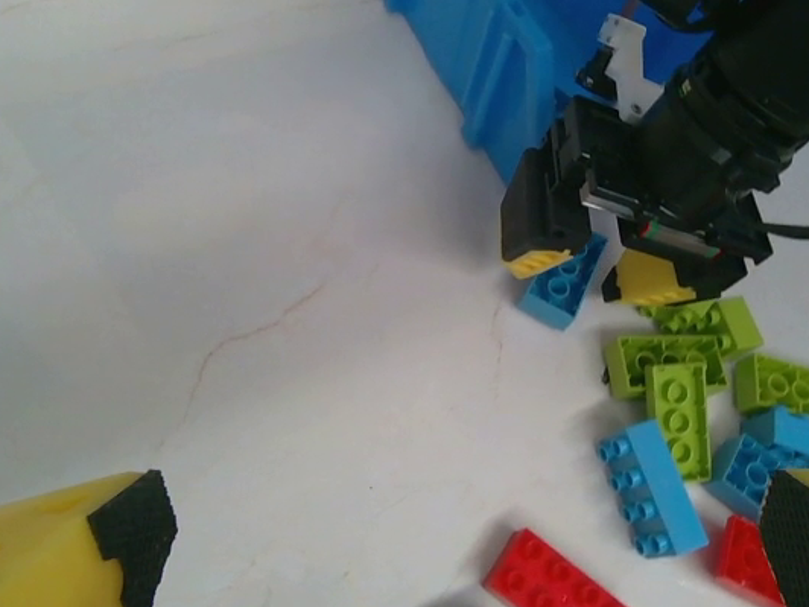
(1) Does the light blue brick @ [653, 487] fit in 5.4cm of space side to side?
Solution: Yes.
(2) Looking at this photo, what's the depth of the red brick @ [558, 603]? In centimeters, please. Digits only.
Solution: 27.0
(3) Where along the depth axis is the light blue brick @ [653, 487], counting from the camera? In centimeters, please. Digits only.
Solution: 29.0
